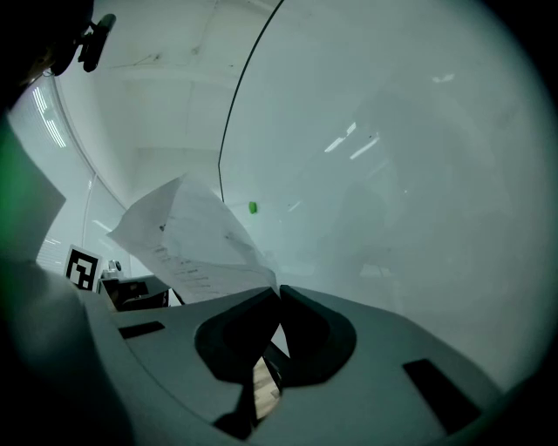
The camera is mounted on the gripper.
Q1. How far are the spot at pixel (x=340, y=189) and the spot at pixel (x=184, y=143) from each other? Measure in meters.
A1. 3.421 m

Q2. How far are the spot at pixel (x=216, y=304) and the spot at pixel (x=347, y=189) from each other? Measure in meters.
A2. 0.125 m

Q3. How far are the spot at pixel (x=370, y=230) and the spot at pixel (x=198, y=134) from each other? Measure in meters.
A3. 3.267 m

